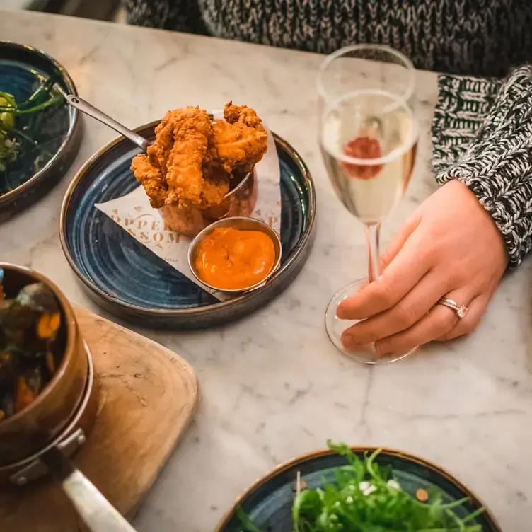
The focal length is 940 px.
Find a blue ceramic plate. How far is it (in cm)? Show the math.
Location: (322, 468)
Opposite edges: (239, 498), (466, 487)
Size in the image = √((466 - 239)² + (498 - 487)²) = 227 px
Real size ≈ 14.6 cm
Distance = focal length × real size / size in the image = 940 × 14.6 / 227 = 60.5 cm
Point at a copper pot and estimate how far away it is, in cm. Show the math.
Location: (214, 214)
Opposite edges: (168, 226), (257, 191)
Size in the image = √((257 - 168)² + (226 - 191)²) = 96 px
Real size ≈ 7.6 cm
Distance = focal length × real size / size in the image = 940 × 7.6 / 96 = 74.4 cm
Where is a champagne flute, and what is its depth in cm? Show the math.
Location: (366, 152)
Opposite edges: (360, 359), (371, 44)
Size in the image = √((371 - 360)² + (359 - 44)²) = 315 px
Real size ≈ 21.2 cm
Distance = focal length × real size / size in the image = 940 × 21.2 / 315 = 63.3 cm
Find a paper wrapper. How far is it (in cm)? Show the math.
Location: (179, 244)
Opposite edges: (129, 233), (279, 190)
Size in the image = √((279 - 129)² + (233 - 190)²) = 156 px
Real size ≈ 12.9 cm
Distance = focal length × real size / size in the image = 940 × 12.9 / 156 = 77.7 cm
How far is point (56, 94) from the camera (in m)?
0.86
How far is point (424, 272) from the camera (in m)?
0.69
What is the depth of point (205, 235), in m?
0.74
